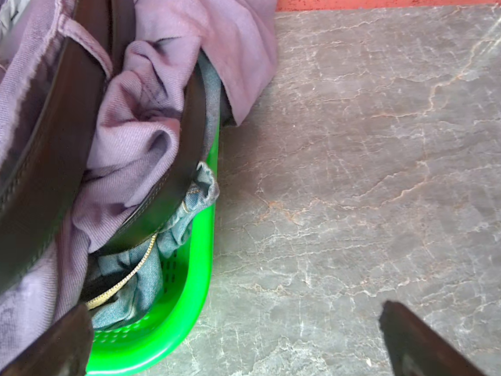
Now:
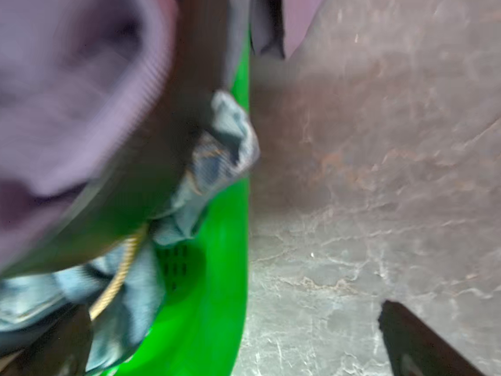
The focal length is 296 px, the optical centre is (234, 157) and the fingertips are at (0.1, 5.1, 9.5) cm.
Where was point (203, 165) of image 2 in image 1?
[190, 197]
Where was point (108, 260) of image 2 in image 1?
[130, 256]
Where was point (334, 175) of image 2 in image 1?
[277, 215]
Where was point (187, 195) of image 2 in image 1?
[181, 214]
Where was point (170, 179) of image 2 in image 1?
[176, 203]
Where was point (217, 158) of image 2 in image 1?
[197, 194]
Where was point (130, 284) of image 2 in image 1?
[142, 274]
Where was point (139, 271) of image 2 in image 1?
[149, 265]
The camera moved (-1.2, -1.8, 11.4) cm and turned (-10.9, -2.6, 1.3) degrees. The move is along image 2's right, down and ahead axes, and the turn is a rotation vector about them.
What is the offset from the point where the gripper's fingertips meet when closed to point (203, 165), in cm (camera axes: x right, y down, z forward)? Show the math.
Same point in image 1: (190, 197)
Lens distortion: small, but non-square pixels can throw off triangulation
Depth by eye ~ 12.1 cm
Right of the camera = (x - centre x) * depth / focal length = (203 - 234) * 12.1 / 296 = -1.3 cm
Down from the camera = (y - centre y) * depth / focal length = (165 - 157) * 12.1 / 296 = 0.3 cm
From the fingertips = (right, down, depth) - fingertips = (-1.3, 0.3, 12.1) - (0.1, 5.1, 9.5) = (-1.4, -4.8, 2.6) cm
Is that point where the fingertips would close? no
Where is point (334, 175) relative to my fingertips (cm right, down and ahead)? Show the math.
Same point in image 1: (277, 215)
Lens distortion: small
Corrected for the turn = (277, 215) rotated by (10.9, 2.6, -1.3) degrees = (291, 157)
Parallax in x = 291 - 334 = -43 px
Pixels from centre = 291 - 234 = 57 px
Depth = (focal length * move right - pixels from centre * move ahead) / parallax = (296 * (-1.2) - 57 * 11.4) / (-43) = (-355.2 - 649.8) / (-43) = -1005 / (-43) = 23.4 cm
Right of the camera = (x - centre x) * depth / focal length = (334 - 234) * 23.4 / 296 = 7.9 cm
Down from the camera = (y - centre y) * depth / focal length = (175 - 157) * 23.4 / 296 = 1.4 cm
From the fingertips = (right, down, depth) - fingertips = (7.9, 1.4, 23.4) - (0.1, 5.1, 9.5) = (7.8, -3.7, 13.9) cm
Is that point where the fingertips would close? no
